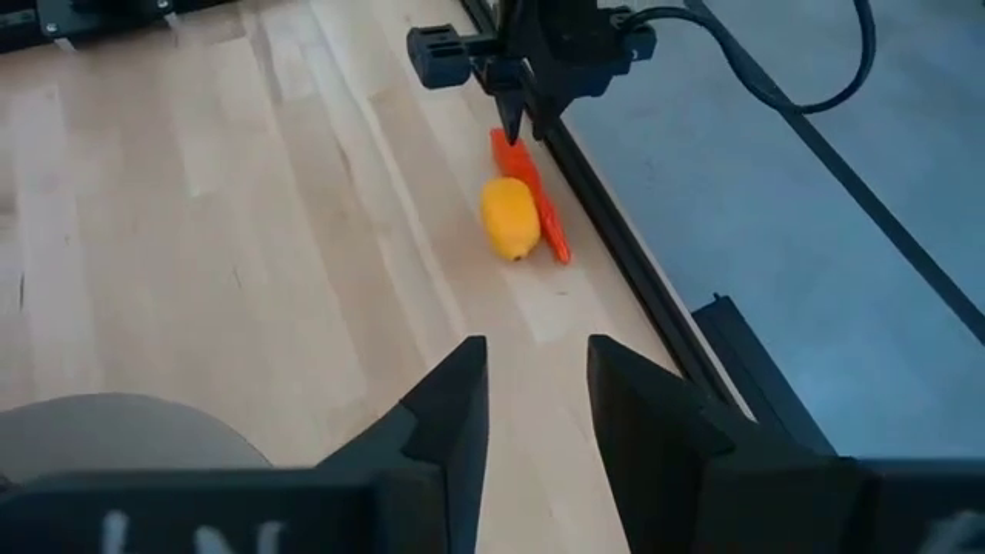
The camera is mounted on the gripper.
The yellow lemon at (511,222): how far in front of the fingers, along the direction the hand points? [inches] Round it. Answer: 12 inches
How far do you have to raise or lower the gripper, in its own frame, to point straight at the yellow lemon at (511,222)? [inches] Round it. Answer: down 2 inches
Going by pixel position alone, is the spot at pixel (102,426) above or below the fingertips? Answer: below
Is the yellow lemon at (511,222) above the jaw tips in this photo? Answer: yes
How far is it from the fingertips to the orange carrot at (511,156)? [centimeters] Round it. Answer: 38 centimeters
